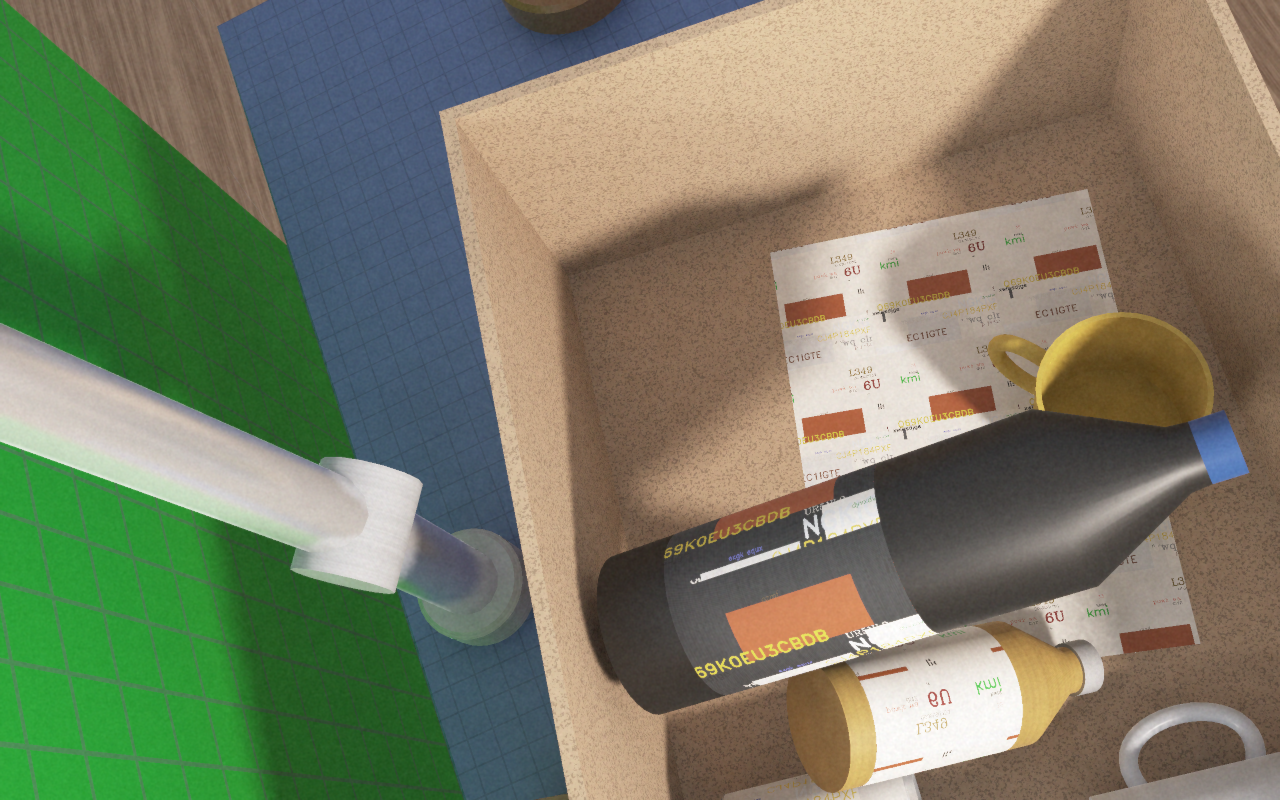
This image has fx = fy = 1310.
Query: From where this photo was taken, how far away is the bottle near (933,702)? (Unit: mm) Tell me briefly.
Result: Somewhere near 669 mm.
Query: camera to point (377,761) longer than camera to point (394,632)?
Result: No.
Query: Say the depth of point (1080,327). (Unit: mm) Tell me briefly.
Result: Estimated at 731 mm.
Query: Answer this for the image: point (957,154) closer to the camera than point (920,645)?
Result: No.
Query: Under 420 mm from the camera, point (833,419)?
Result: No.
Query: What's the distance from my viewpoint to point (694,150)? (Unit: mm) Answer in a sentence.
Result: I'd say 807 mm.
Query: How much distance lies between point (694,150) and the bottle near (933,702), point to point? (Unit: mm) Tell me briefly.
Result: 358 mm or so.
